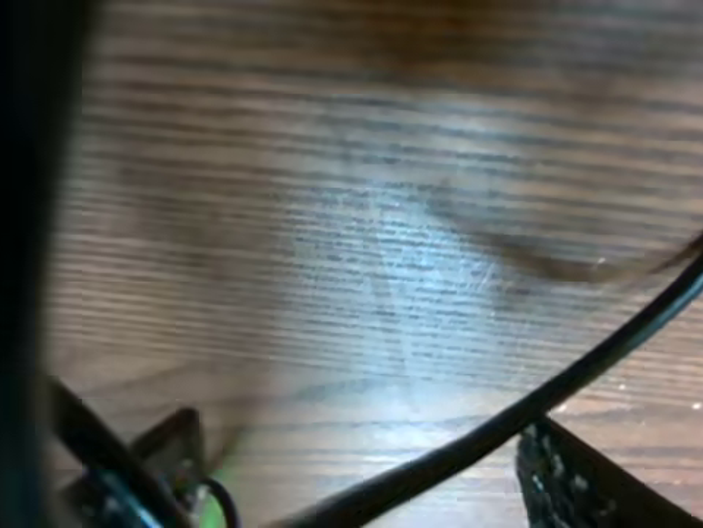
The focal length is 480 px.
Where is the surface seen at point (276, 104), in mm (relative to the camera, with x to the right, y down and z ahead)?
(-13, -27, 81)

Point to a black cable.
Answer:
(626, 345)

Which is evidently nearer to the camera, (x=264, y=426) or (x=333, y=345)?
(x=333, y=345)

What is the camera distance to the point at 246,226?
0.322 ft

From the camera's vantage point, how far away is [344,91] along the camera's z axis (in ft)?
0.26

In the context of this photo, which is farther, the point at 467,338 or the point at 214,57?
the point at 467,338

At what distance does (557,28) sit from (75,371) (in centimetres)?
14.7

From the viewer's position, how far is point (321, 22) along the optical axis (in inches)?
2.82

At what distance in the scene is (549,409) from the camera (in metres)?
0.13

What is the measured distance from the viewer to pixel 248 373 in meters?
0.13

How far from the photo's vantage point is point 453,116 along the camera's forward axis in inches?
3.09

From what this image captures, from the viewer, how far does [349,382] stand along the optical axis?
12.8 cm

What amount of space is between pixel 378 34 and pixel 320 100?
0.01 m

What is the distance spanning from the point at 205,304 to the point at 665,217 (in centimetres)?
9.9

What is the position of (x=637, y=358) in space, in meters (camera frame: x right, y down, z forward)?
(0.068, 0.022, 0.110)

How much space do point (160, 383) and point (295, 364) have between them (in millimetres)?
43

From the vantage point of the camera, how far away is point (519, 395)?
12.4 centimetres

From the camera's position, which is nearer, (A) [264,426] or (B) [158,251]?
(B) [158,251]
